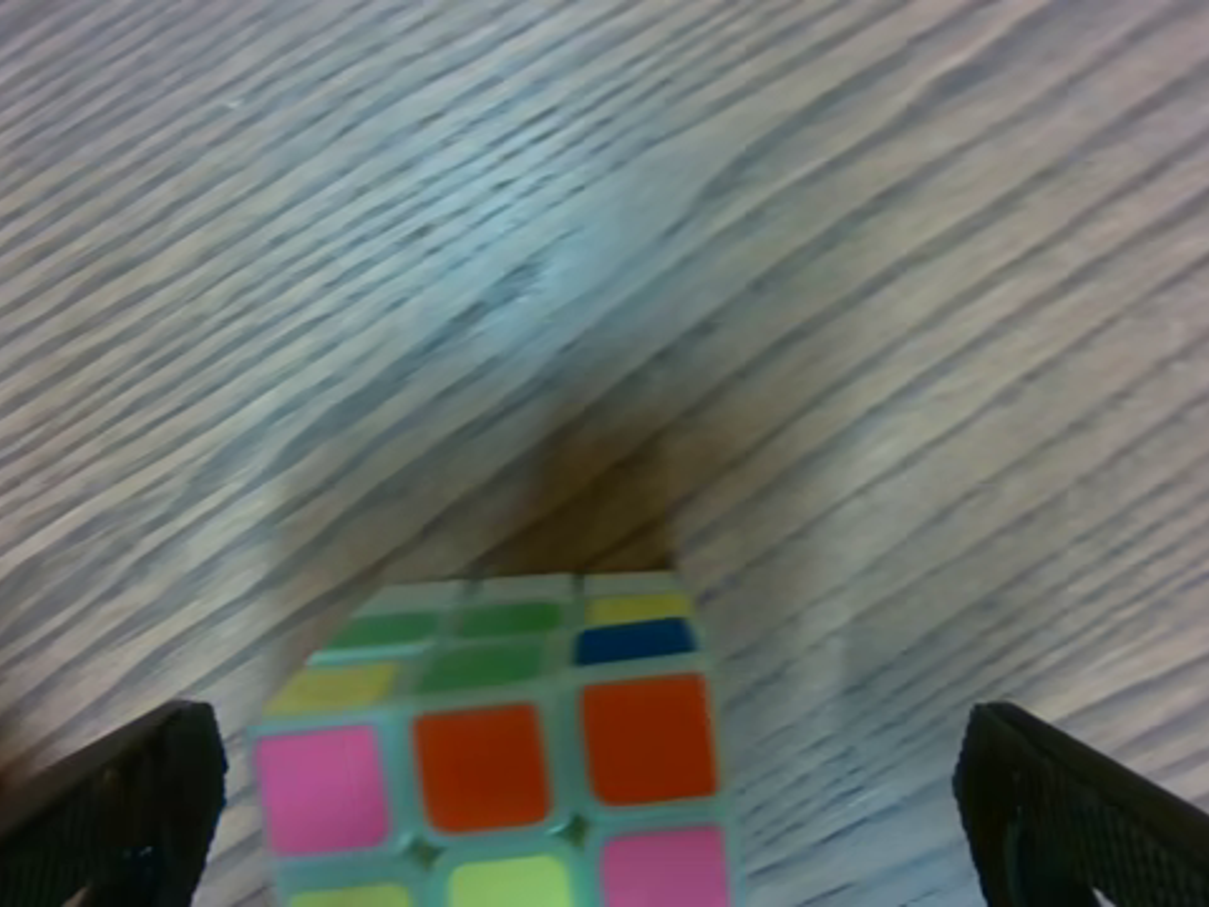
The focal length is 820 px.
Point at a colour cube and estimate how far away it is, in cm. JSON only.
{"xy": [487, 741], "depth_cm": 9.4}
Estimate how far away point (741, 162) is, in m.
0.143
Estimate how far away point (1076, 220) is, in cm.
14.4
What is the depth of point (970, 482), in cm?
14.8
